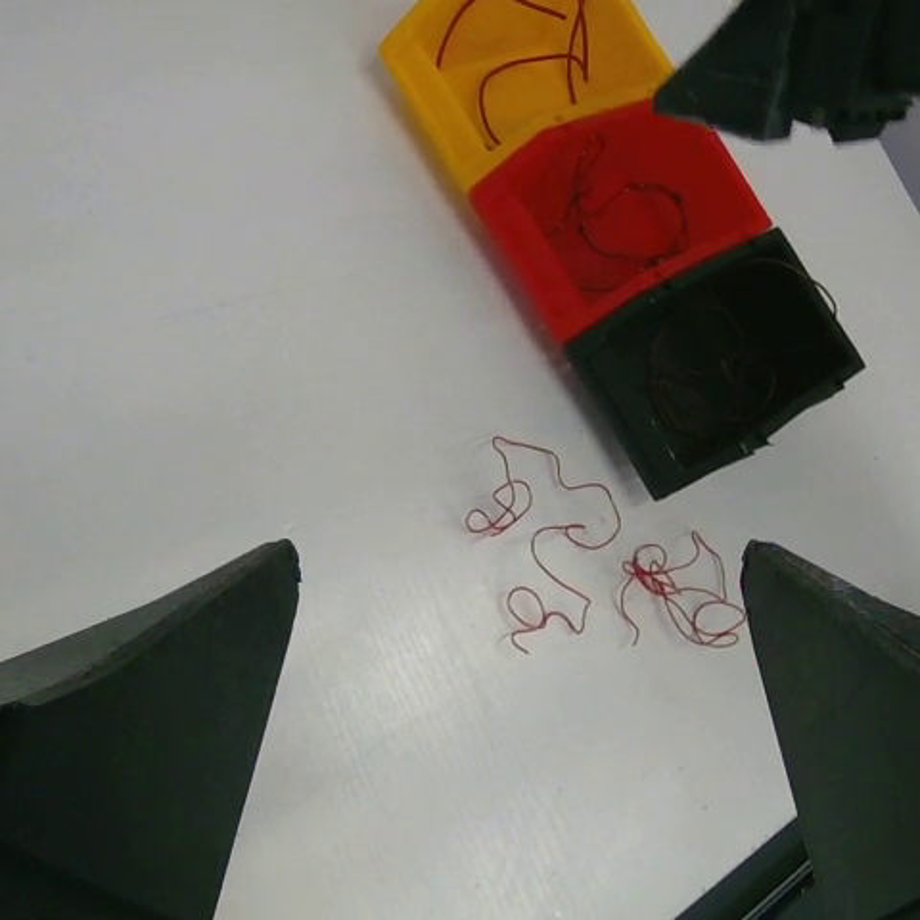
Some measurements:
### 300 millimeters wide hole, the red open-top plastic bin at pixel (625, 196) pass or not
yes

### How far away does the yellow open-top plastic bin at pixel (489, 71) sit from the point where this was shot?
Its depth is about 567 millimeters.

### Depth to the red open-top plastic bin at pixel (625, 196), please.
Estimated at 574 millimeters.

